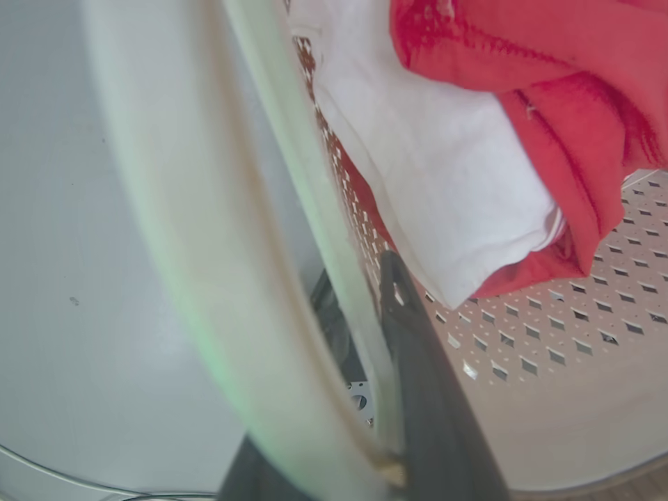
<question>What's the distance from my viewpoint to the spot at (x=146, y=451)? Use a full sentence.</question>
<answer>The distance between the lens and the spot at (x=146, y=451) is 0.566 meters.</answer>
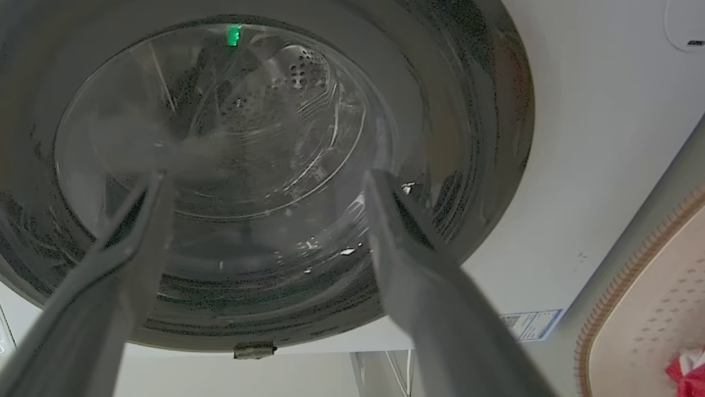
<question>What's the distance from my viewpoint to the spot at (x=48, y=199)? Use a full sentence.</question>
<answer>The distance between the lens and the spot at (x=48, y=199) is 0.387 meters.</answer>
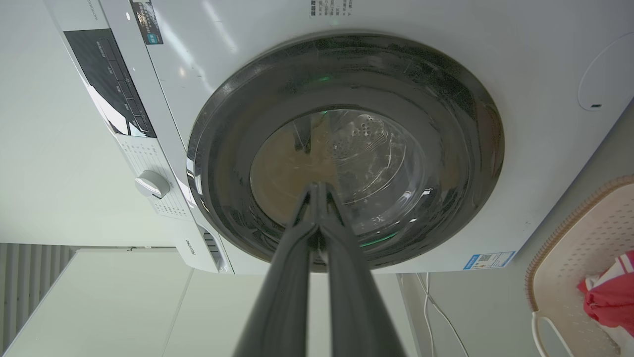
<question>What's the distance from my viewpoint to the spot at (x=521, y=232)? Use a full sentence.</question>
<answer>The distance between the lens and the spot at (x=521, y=232) is 0.538 meters.</answer>
